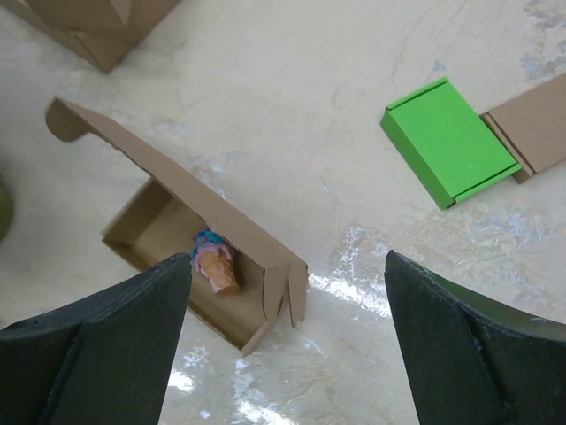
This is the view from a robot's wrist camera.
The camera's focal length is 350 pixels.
1. Which side of the frame should the arm head for if it wants to touch the box seen at <150, 220>: left or right? Format: JSON
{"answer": "left"}
2. Which direction, left or right, do you sweep the lid seen at <177, 177> to get it farther from the gripper, as the camera sees it? Format: JSON
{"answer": "left"}
3. Using screen coordinates where y increases downward, is the dy needed to move a cursor from the small toy ice-cream cone seen at <217, 264> to the lid seen at <177, 177> positive or negative? Format: JSON
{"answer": "negative"}
4. Suppose the image is cut down the middle and the two halves trade places. Would the part of the box seen at <150, 220> then sit in the right-hand half? Format: JSON
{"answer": "yes"}
